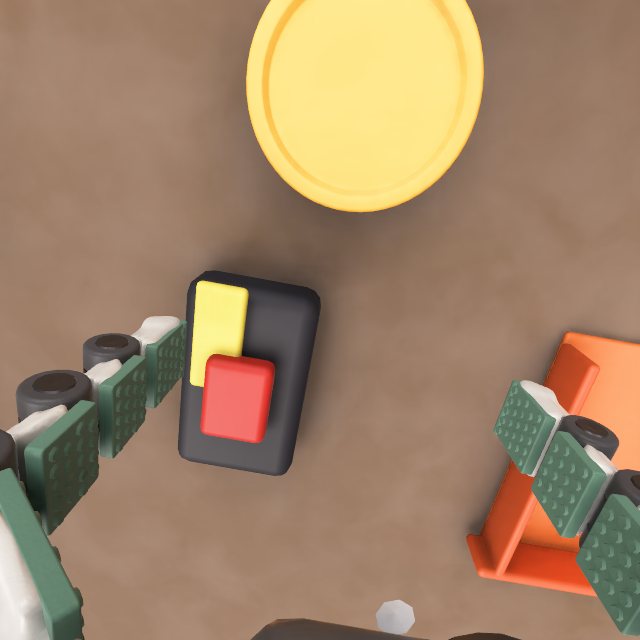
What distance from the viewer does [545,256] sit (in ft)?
0.62

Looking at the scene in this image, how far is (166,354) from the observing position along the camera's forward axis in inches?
5.04

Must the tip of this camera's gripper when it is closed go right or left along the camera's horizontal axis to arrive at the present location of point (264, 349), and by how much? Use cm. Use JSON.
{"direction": "left", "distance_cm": 3.4}

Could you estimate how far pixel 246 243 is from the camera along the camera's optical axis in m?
0.19

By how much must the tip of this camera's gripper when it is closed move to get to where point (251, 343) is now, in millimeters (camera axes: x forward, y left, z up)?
(33, 40, 10)

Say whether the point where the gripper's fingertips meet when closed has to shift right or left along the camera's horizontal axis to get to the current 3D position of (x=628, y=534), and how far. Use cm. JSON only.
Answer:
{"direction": "right", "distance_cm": 5.7}

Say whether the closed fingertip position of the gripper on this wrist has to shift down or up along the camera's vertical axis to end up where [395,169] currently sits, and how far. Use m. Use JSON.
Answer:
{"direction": "up", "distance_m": 0.070}

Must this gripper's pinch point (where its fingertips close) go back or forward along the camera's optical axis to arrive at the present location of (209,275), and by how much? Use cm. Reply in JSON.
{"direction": "forward", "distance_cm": 3.3}

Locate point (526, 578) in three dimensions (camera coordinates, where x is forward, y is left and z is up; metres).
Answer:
(0.220, -0.112, -0.140)

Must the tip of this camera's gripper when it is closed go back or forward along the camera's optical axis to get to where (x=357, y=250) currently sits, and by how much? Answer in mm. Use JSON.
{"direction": "forward", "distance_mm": 44}

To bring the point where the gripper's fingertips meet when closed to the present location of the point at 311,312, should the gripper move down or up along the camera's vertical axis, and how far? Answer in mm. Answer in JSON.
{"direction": "up", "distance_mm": 24}

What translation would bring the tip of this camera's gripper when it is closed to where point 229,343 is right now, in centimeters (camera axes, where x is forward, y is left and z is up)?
(2.8, 4.8, 1.0)

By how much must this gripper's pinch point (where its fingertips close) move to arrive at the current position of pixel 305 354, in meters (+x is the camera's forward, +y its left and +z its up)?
(0.036, 0.016, 0.005)

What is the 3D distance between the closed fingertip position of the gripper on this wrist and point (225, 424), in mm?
67

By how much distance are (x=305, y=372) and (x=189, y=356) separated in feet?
0.17

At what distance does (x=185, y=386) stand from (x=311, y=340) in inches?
2.52

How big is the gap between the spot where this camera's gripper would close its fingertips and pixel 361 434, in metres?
0.09

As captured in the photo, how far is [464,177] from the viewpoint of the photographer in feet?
0.58

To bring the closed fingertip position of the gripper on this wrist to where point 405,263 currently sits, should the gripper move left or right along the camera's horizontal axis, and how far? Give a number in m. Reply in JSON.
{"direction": "right", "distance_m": 0.031}

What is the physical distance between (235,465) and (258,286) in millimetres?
93
